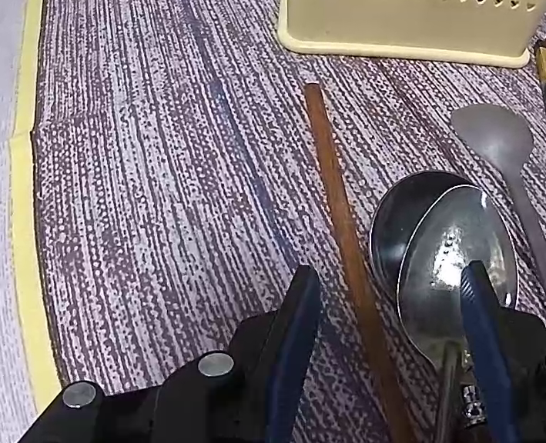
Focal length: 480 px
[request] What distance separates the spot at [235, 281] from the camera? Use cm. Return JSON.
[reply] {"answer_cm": 15.1}
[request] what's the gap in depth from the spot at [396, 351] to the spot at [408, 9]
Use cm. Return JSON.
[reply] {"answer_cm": 5.3}
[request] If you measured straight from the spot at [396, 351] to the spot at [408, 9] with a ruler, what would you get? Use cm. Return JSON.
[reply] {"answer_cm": 14.7}
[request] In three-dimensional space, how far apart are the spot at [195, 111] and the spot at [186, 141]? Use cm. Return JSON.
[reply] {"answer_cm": 1.7}
